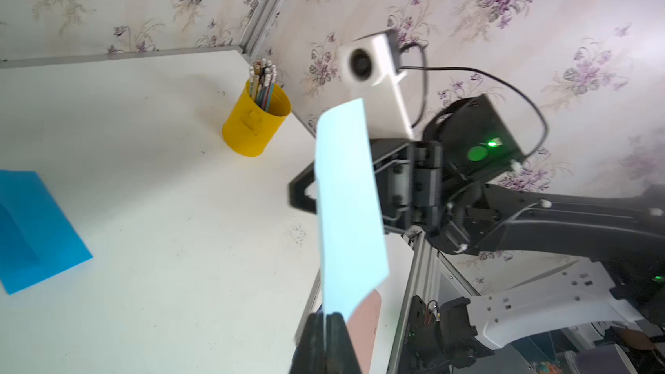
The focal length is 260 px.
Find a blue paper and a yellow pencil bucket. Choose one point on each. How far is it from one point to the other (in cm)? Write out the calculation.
Blue paper: at (33, 244), depth ≈ 26.9 cm
Yellow pencil bucket: at (250, 127), depth ≈ 47.9 cm
Difference across the image ≈ 21.9 cm
Depth difference = 47.9 - 26.9 = 21.0 cm
Total distance = √(difference across the image² + depth difference²) = √(21.9² + 21.0²) = 30.3 cm
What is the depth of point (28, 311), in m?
0.26
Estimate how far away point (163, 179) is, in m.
0.41
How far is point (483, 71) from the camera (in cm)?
61.1
